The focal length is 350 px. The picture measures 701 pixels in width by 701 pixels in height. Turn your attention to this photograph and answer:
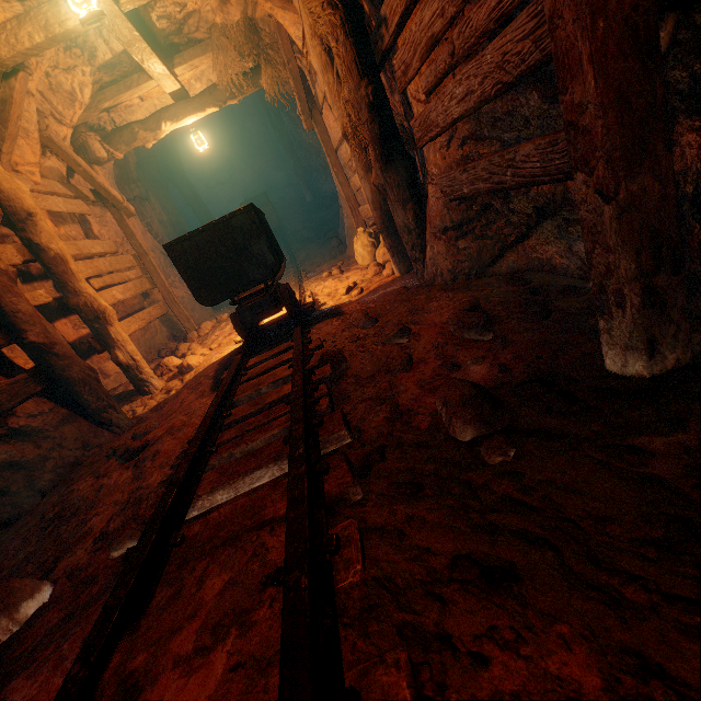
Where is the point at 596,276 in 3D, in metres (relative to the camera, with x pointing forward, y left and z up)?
(1.50, -1.05, 0.32)

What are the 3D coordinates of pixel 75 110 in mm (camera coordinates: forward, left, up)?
(5562, 4372, 3816)

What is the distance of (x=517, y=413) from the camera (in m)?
1.72

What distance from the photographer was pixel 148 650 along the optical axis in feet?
3.56

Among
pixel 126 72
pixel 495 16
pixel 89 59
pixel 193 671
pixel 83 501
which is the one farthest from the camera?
pixel 126 72

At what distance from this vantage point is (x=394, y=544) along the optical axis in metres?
1.19

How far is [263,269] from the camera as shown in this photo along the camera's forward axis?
3.86 m

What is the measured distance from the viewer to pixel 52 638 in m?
1.57

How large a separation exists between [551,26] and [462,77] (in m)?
1.21

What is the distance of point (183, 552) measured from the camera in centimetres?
147

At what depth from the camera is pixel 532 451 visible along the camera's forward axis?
1.45 meters

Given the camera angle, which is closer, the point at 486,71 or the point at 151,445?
the point at 486,71

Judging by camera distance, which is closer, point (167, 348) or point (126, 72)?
point (126, 72)

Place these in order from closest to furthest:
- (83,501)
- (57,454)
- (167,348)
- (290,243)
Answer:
(83,501)
(57,454)
(167,348)
(290,243)

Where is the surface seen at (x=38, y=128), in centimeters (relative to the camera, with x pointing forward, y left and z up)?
(506, 450, 320)

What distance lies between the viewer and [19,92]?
4.46 m

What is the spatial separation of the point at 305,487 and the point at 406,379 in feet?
4.26

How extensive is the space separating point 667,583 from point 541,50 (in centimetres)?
211

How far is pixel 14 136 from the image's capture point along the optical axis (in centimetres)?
464

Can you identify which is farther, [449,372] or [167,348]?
[167,348]

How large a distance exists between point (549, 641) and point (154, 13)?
7.53 metres

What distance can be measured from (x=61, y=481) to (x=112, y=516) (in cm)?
145

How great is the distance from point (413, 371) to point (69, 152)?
21.5 feet
